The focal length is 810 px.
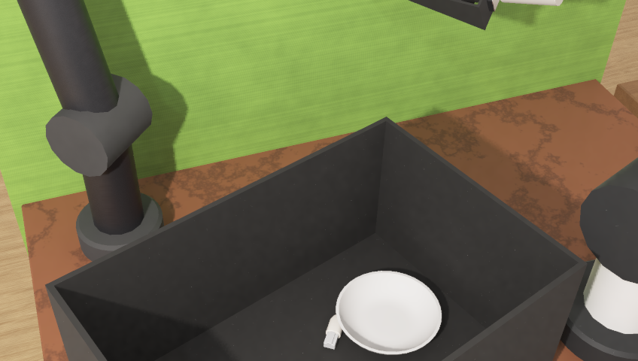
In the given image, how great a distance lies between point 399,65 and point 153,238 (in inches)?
18.37

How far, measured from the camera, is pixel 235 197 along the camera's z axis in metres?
0.756

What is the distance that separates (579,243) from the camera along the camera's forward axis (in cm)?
95.4

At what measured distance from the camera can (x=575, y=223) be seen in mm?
979

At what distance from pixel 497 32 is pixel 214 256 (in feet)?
1.718

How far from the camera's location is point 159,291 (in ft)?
2.496

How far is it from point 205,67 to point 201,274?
27.8cm

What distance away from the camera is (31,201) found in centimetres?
98.4

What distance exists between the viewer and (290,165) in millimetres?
788

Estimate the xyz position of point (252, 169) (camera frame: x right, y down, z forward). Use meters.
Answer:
(-0.086, -0.014, 1.040)

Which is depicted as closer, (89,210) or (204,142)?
(89,210)

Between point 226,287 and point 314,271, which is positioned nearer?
point 226,287

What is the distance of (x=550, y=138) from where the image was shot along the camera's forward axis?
110.1 centimetres

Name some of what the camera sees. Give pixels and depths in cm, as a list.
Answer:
- bowl [388, 312]: 86.2 cm
- plug [332, 333]: 83.1 cm

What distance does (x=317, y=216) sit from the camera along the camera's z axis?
86.0 cm

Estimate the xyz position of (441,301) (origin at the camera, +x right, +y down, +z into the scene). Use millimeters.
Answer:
(133, 131, 880)

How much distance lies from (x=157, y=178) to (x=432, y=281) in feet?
1.215
